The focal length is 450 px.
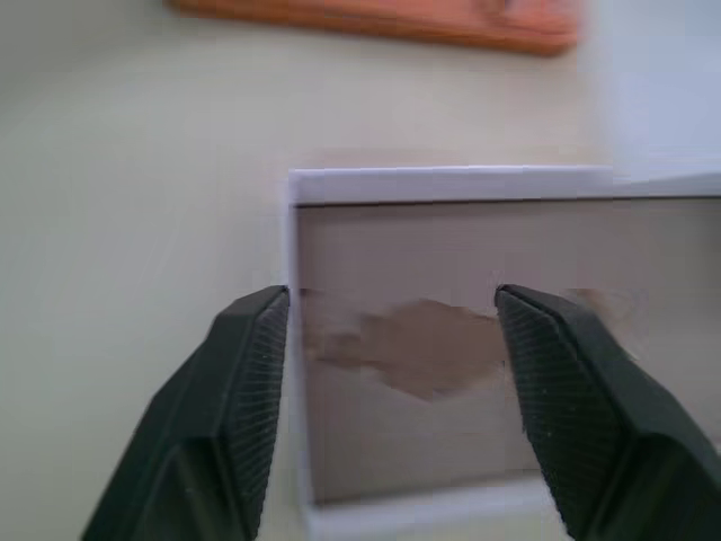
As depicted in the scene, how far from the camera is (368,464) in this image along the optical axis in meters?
0.124

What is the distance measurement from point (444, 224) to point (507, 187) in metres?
0.026

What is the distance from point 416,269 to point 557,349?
0.072 m

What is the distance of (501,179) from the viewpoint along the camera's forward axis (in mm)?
150

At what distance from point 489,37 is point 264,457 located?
0.551 feet

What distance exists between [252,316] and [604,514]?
0.062 meters

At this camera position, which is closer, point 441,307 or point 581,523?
point 581,523

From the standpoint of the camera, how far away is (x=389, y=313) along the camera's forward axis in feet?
0.452

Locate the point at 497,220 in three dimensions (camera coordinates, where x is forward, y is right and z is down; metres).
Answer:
(0.151, 0.048, -0.017)

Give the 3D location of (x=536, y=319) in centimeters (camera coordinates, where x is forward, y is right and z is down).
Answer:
(8.1, 3.3, 0.9)

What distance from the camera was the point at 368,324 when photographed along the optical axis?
13.6 cm

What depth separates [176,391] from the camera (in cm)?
6.5

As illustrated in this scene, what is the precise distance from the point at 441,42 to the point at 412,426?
14.0 cm

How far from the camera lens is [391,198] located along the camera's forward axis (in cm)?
14.6

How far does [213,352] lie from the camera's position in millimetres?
70

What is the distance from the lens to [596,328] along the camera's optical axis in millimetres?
74

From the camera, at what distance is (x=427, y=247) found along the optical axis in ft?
0.474

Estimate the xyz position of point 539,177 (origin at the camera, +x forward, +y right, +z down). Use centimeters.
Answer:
(15.3, 6.3, -3.2)

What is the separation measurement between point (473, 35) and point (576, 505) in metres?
0.161

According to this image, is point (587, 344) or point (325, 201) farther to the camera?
point (325, 201)

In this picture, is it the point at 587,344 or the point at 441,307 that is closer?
the point at 587,344
